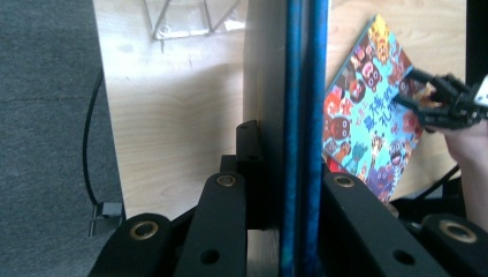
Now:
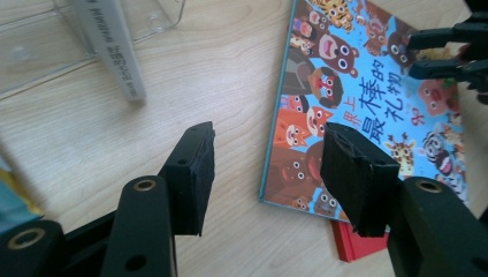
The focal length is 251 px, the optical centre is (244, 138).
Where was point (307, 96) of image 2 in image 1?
[346, 91]
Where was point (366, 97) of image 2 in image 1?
[374, 105]
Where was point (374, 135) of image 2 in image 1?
[368, 127]
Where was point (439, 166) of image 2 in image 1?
[392, 159]
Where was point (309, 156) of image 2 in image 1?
[333, 121]
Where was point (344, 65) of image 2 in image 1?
[371, 83]
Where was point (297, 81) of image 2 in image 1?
[344, 81]
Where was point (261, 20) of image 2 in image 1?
[340, 38]
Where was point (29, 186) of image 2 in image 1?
[218, 79]
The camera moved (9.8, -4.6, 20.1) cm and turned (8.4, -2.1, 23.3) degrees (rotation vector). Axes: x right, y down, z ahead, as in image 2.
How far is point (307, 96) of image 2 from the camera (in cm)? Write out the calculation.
In image 1: (346, 91)
Lens distortion: small
Without the rotation = (346, 91) rotated by (-8.4, 2.1, -23.3) degrees = (334, 89)
Shift in x = 334 − 307 = 27 px
Pixels from centre = 334 − 244 = 90 px
Depth = (focal length × move right − pixels from centre × move ahead) ÷ shift = (251 × 9.8 − 90 × 20.1) ÷ 27 = (2459.8 − 1809) ÷ 27 = 650.8 ÷ 27 = 24.1 cm
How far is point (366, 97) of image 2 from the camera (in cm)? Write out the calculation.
In image 1: (374, 105)
Lens distortion: small
Without the rotation = (374, 105) rotated by (-8.4, 2.1, -23.3) degrees = (366, 91)
Shift in y = 91 − 97 = -6 px, too small to triangulate
Estimated depth ≈ 26.5 cm
